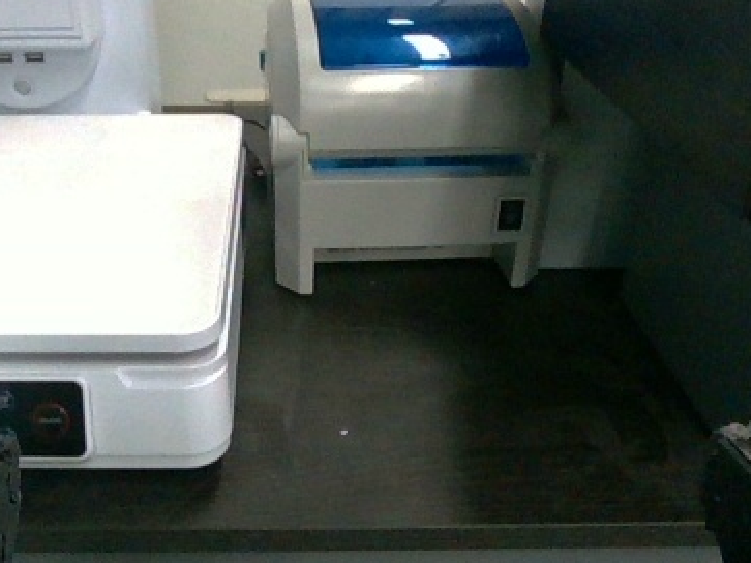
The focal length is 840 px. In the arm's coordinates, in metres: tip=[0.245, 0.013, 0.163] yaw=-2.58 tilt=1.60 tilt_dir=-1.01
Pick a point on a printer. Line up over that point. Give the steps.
Printer: at (414, 133)
Spot straight below the gripper: below the picture
Offset right in the picture ≈ 0.071 m
Offset up in the picture ≈ 0.403 m
Picture right, in the arm's axes = (cos(yaw), sin(yaw)) = (cos(-2.58), sin(-2.58)) = (-0.846, -0.533)
Picture up, in the arm's axes = (-sin(yaw), cos(yaw)) = (0.533, -0.846)
Move = offset right × picture right + offset up × picture up = 0.071 × (-0.846, -0.533) + 0.403 × (0.533, -0.846) = (0.155, -0.379) m
New position = tip + move = (0.245, 0.013) + (0.155, -0.379) = (0.400, -0.366) m
Distance to move = √(0.155² + (-0.379)²) = 0.409 m
Lined up before the move (within 0.02 m)? 0.409 ≥ 0.02, so no
